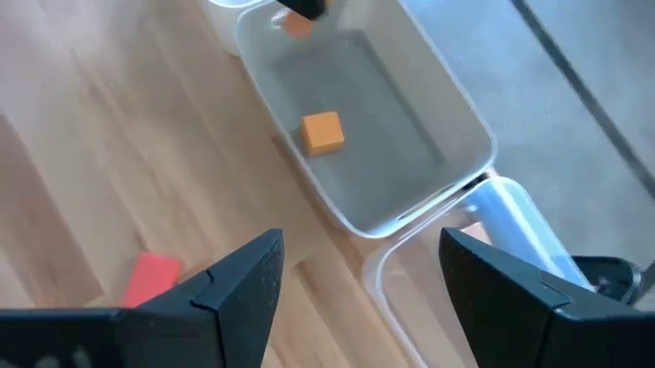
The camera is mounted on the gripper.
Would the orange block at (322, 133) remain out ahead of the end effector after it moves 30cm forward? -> Nope.
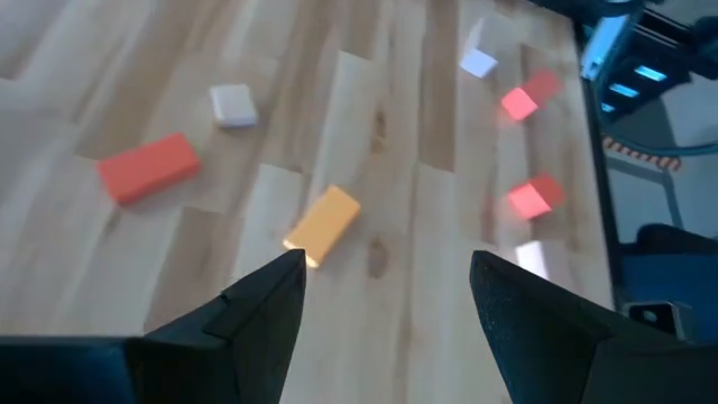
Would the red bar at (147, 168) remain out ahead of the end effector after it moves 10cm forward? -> Yep.
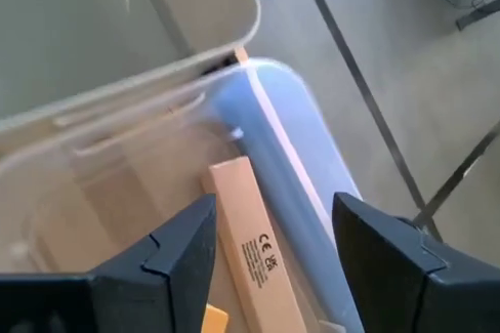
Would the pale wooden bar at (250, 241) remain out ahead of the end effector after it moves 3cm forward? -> Yep.
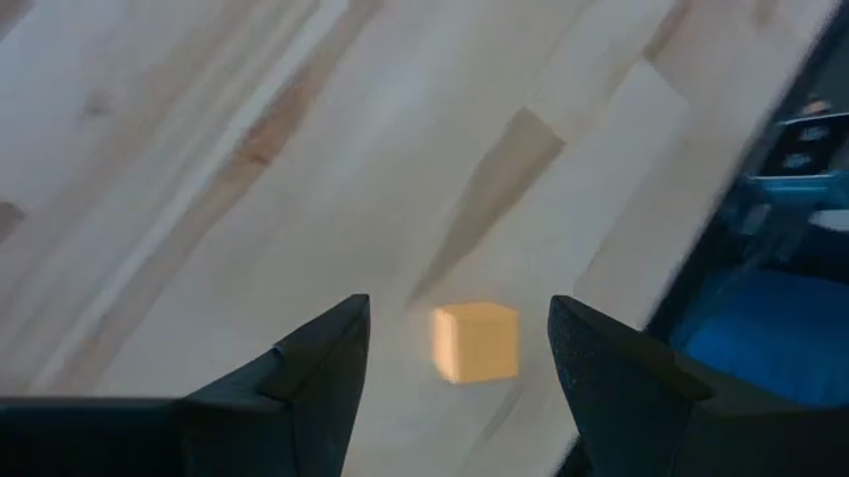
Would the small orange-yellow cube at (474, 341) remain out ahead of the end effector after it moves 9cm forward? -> Nope.
